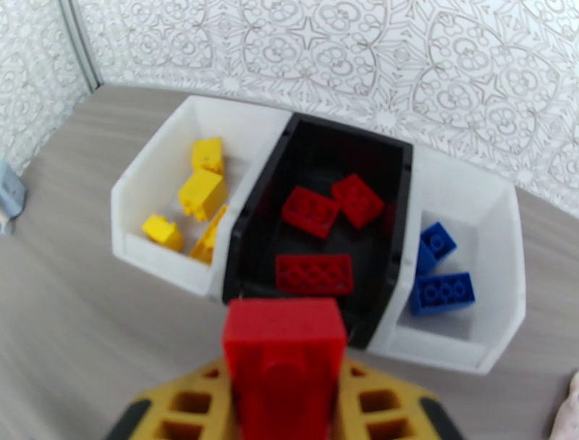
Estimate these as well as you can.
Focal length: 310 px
From the camera, how far is pixel (235, 226)? Roughly is fine. Tell me briefly.

Looks like 21 centimeters.

what is distance of the black container at (327, 147) to the camera
Roughly is fine. Tell me briefly.

29 centimeters.

Which is farther away in this picture, the white container at (499, 239) or the red lego at (284, 354)? Tell me briefly.

That's the white container.

Would you say pixel (512, 200) sits under 16 centimeters away from the camera? (yes/no)

No

